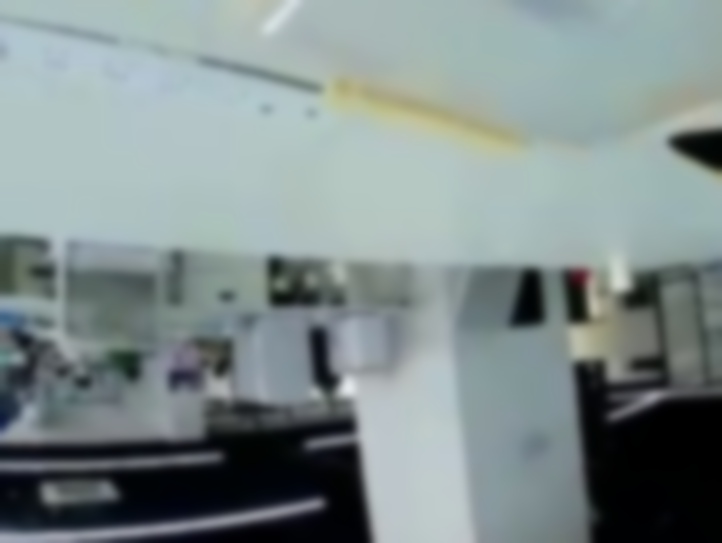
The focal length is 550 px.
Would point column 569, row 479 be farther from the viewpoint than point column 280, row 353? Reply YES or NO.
YES
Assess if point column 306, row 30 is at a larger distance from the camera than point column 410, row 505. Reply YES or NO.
NO
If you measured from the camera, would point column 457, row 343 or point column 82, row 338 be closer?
point column 82, row 338
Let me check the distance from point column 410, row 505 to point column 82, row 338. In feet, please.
7.5 feet
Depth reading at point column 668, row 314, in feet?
20.0 feet
